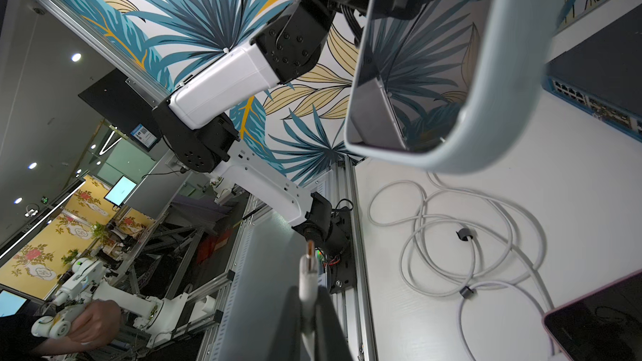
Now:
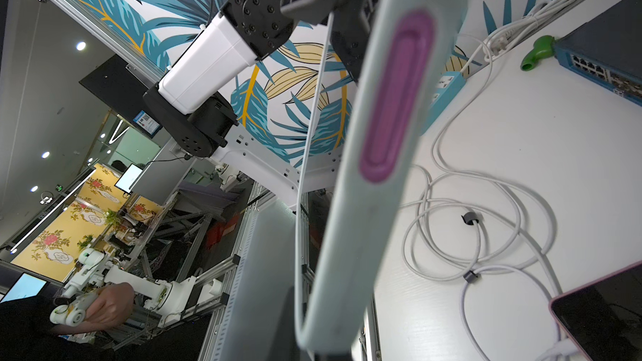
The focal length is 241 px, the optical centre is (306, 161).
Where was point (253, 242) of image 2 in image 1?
[248, 257]
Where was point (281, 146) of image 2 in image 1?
[278, 160]
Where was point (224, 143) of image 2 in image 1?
[227, 158]
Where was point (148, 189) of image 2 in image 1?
[141, 202]
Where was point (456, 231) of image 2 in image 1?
[451, 247]
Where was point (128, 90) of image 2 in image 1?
[127, 103]
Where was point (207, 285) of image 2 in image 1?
[200, 302]
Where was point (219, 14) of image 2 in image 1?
moved
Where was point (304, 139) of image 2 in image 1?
[301, 154]
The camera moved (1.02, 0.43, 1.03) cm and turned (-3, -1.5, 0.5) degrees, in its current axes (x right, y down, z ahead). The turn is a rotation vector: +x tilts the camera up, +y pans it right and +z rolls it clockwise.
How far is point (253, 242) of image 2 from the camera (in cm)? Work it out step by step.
Match in image 1: (248, 257)
Lens distortion: small, but non-square pixels can throw off triangulation
Estimated depth ~ 88.0 cm
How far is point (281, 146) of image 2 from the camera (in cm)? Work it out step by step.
Match in image 1: (278, 160)
Lens distortion: small
Corrected for the turn = (278, 160) rotated by (3, 1.5, -0.5) degrees = (284, 148)
Disparity in x = 284 - 281 = 3 px, too small to triangulate
Estimated depth ~ 83.8 cm
